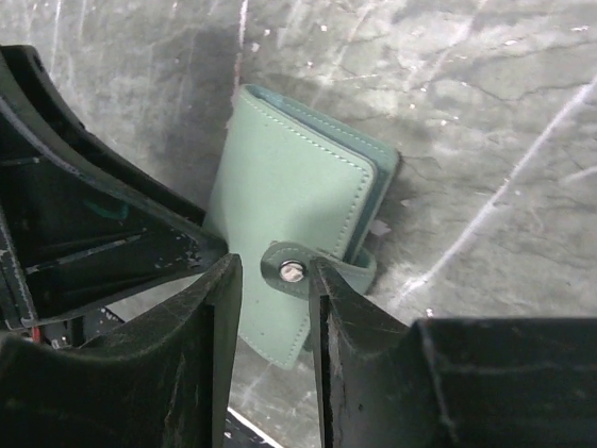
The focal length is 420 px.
Operator: What distance is the surface at (299, 6) from the camera at? Round it.
Robot: 17 centimeters
Operator: Which of these two is further from the camera: the surface at (47, 105), the surface at (145, 150)?
Robot: the surface at (145, 150)
Operator: What's the 3D distance the surface at (582, 232) to the surface at (47, 105)? Round it.
Robot: 21 centimeters
